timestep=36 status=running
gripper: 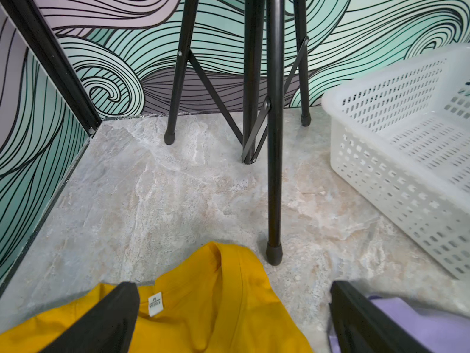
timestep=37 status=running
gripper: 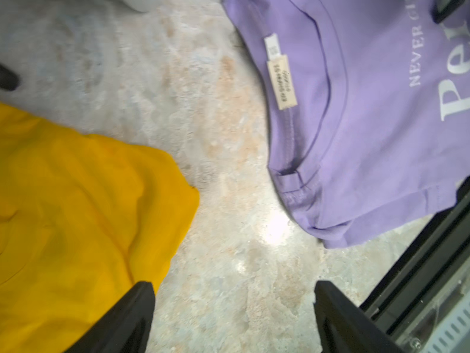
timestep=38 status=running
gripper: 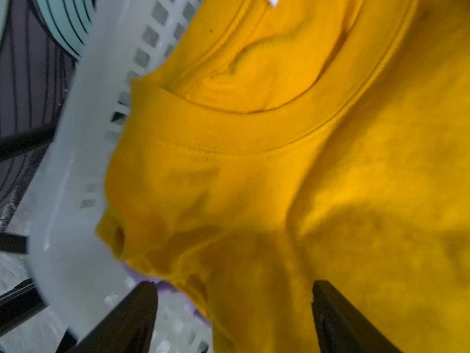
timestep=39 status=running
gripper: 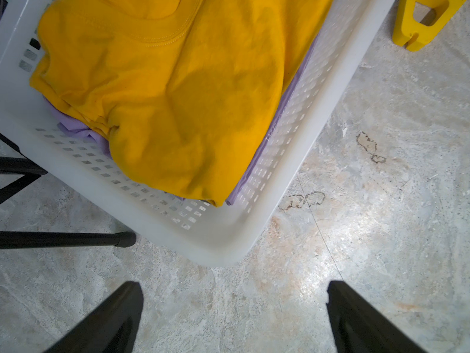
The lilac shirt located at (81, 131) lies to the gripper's left.
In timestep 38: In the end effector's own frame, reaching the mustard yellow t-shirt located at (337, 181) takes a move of 2.2 inches to the right, 1.4 inches up and 1.3 inches forward.
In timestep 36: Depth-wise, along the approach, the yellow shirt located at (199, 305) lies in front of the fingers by 2.1 inches.
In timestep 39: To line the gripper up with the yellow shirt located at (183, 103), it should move 1.9 inches to the left and 2.3 inches up.
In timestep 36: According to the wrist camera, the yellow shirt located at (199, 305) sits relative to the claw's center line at 3.8 inches down.
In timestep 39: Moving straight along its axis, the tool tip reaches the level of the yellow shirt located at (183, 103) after 5.1 inches.
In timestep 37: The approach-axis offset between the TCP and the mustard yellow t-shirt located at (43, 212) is 2.8 inches.
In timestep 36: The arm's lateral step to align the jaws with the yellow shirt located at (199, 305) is 1.3 inches to the left.
